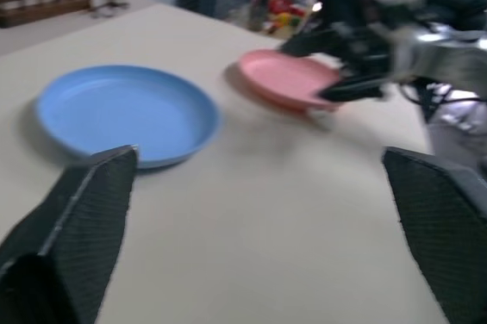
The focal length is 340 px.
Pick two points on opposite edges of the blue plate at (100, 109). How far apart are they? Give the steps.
Actual size: about 18.3 cm
Endpoints: (37, 96), (215, 133)
Size in the image = sqrt((215 - 37)^2 + (133 - 96)^2) = 182 px
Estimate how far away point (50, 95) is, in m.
0.351
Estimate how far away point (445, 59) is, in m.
0.365
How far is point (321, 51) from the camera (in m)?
0.389
